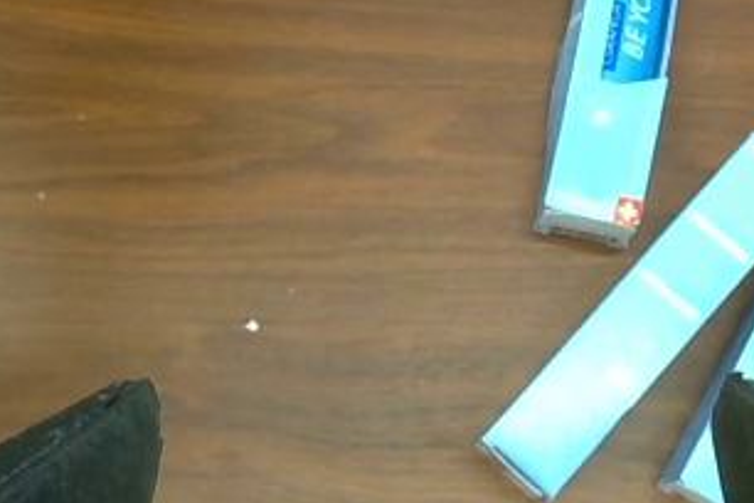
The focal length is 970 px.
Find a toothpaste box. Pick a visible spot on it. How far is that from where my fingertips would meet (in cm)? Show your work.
Where the fingertips would meet: pixel (434, 400), depth ≈ 14.9 cm
Toothpaste box: pixel (612, 72), depth ≈ 38.4 cm
Forward = object depth - fingertip depth = 38.4 - 14.9 = 23.5 cm
Right of the fingertips ≈ 6.8 cm
Down from the fingertips ≈ -10.2 cm
Total distance = √(forward² + right² + down²) = √(23.5² + 6.8² + (-10.2)²) = 26.5 cm
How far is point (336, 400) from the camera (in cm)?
38.0
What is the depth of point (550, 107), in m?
0.41
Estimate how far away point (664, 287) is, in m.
0.35
